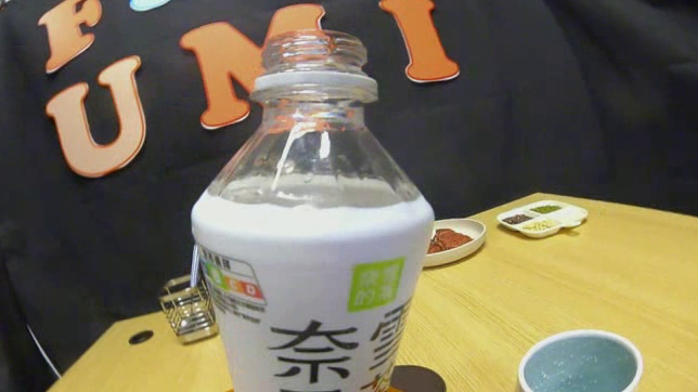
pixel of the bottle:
(312, 292)
